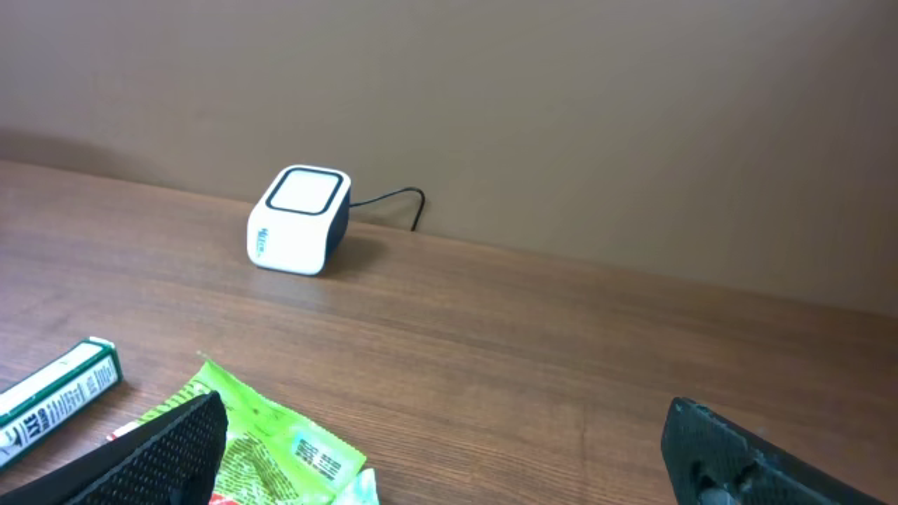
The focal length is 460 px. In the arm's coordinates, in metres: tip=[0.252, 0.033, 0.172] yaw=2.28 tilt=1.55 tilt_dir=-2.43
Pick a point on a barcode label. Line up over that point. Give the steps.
Barcode label: at (42, 418)
Spot straight below the gripper: below the image
Offset right in the image ≈ -0.226 m
Offset up in the image ≈ 0.131 m
Image right, in the arm's axes = (cos(yaw), sin(yaw)) = (cos(2.28), sin(2.28)) = (-0.651, 0.759)
Image up, in the arm's axes = (-sin(yaw), cos(yaw)) = (-0.759, -0.651)
Move = offset right · image right + offset up · image up = -0.226 · (-0.651, 0.759) + 0.131 · (-0.759, -0.651) = (0.048, -0.257) m
New position = tip + move = (0.252, 0.033) + (0.048, -0.257) = (0.300, -0.224) m
Length of the move = √(0.048² + (-0.257)²) = 0.261 m
Lined up to begin with (within 0.02 m)? 0.261 ≥ 0.02, so no
